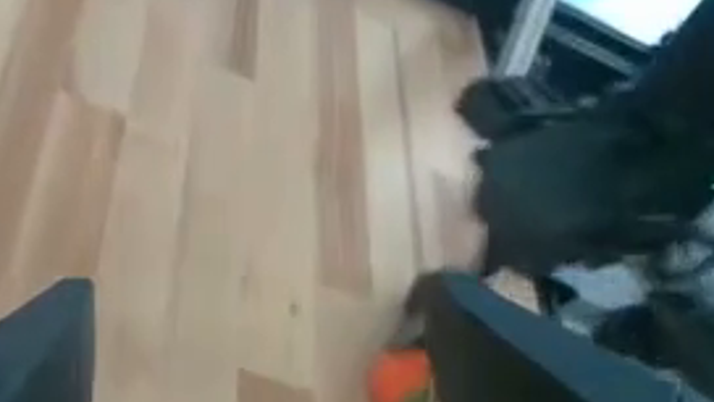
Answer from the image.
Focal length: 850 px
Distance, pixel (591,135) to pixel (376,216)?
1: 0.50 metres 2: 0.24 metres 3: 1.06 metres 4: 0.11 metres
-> 2
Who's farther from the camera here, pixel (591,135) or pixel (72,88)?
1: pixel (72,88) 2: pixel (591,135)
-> 1
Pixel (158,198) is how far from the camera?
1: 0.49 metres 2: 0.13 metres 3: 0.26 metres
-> 1
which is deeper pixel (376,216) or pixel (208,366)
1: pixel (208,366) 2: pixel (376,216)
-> 2
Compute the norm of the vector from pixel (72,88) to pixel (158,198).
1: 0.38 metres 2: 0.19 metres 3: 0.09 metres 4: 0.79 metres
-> 3
